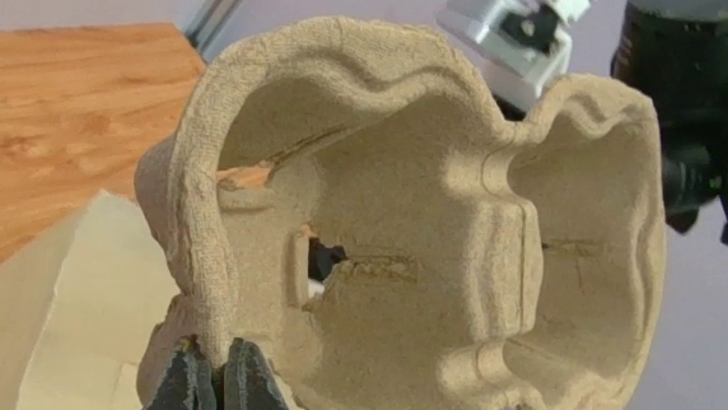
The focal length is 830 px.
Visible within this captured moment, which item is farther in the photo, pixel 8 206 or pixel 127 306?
pixel 8 206

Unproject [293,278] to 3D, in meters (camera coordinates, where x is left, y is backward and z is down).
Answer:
(0.017, -0.188, 0.017)

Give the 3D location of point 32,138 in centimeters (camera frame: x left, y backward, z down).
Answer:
(32.7, -78.0, -6.7)

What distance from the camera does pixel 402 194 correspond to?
184mm

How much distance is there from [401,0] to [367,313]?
2.839 feet

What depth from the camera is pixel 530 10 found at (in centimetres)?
40.5

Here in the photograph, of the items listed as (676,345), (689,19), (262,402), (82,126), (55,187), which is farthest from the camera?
(676,345)

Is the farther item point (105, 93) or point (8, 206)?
point (105, 93)

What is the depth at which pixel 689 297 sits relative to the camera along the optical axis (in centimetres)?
92.7

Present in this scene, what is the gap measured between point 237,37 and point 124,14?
0.176 meters

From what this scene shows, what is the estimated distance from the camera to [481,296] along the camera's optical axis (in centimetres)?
17.8

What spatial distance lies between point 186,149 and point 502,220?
0.075m

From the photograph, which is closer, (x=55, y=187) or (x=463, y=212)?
(x=463, y=212)

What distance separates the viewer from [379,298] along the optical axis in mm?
188

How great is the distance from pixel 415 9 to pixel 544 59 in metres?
0.615

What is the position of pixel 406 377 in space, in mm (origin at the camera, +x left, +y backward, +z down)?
(-9, -183, 38)

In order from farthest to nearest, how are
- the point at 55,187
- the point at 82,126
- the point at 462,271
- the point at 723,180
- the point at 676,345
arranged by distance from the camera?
the point at 676,345
the point at 82,126
the point at 55,187
the point at 723,180
the point at 462,271

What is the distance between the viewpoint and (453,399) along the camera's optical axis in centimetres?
17.7

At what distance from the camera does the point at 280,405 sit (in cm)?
10.7

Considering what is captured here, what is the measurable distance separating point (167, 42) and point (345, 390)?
36.83 inches

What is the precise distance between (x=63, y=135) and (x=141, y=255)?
17.69 inches

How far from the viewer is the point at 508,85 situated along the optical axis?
0.415 meters

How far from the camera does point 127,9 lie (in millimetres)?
997
